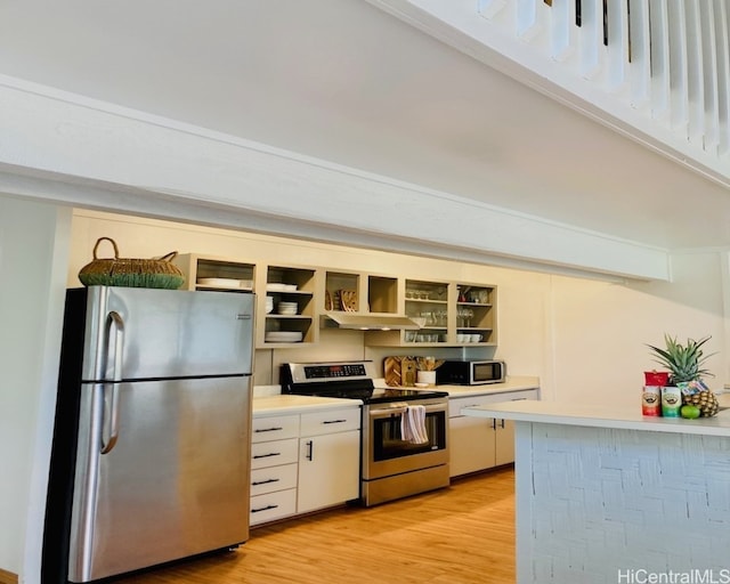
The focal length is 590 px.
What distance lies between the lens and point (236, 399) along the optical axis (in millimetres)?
3586

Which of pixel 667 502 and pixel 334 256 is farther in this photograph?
pixel 334 256

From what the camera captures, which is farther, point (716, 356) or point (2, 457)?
point (716, 356)

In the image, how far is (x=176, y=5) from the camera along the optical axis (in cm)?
145

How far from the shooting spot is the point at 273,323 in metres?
4.97

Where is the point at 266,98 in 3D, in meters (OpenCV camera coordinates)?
(-0.33, -0.66, 2.01)

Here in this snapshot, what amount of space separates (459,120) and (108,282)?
2156 mm

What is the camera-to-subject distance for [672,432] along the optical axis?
246 cm

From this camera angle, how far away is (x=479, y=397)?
5.75 metres

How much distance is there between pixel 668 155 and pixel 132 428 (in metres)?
2.91

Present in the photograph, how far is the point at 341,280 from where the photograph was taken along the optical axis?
550cm

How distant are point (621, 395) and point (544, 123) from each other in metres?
4.29

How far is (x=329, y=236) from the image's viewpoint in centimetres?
296

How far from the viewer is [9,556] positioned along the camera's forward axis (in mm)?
3160

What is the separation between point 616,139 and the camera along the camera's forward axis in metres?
2.35

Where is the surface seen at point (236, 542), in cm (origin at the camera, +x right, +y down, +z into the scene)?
(-76, 149, 353)

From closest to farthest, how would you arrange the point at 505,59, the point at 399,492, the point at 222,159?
the point at 505,59 < the point at 222,159 < the point at 399,492

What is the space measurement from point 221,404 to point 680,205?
298cm

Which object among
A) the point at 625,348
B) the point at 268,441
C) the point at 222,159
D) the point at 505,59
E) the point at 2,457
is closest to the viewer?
the point at 505,59

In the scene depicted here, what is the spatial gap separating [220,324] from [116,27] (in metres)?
2.18

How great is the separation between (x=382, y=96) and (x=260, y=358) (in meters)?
3.24

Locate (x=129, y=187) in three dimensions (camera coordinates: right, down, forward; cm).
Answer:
(-85, -38, 214)

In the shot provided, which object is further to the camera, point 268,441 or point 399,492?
point 399,492
